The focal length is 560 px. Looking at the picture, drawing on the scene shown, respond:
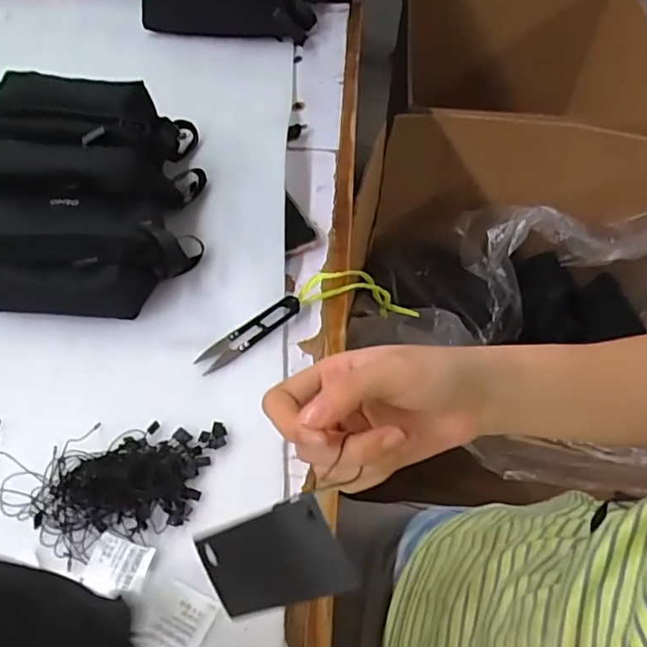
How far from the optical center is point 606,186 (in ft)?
3.532

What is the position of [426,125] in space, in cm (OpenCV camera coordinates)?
(17.2, -33.2, 94.3)

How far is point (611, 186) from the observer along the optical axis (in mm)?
1079

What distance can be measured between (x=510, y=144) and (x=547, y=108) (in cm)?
72.2

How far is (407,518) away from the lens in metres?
0.498

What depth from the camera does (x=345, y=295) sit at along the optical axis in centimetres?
51.5

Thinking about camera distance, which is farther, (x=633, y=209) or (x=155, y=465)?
(x=633, y=209)

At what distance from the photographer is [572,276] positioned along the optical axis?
1.106 m

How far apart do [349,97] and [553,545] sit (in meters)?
0.534

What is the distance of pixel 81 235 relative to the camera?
0.469m

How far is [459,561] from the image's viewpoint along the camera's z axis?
1.341 feet

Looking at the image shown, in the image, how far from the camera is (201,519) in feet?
1.285

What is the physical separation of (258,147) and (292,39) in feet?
0.792

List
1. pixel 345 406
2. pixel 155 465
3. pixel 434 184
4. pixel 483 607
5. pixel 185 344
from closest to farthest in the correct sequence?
pixel 345 406 < pixel 483 607 < pixel 155 465 < pixel 185 344 < pixel 434 184

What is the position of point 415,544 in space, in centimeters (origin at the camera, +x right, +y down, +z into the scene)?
(7.4, 17.9, 44.9)

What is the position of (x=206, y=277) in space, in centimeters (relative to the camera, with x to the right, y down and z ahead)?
(-11.0, -4.3, 52.3)

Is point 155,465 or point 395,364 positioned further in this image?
point 155,465

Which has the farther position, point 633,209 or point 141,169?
point 633,209

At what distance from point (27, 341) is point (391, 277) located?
701mm

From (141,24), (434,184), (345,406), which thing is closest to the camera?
(345,406)

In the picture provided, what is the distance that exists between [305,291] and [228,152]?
196mm

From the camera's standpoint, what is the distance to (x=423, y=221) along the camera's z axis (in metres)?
1.086

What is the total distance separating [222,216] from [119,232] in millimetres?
113
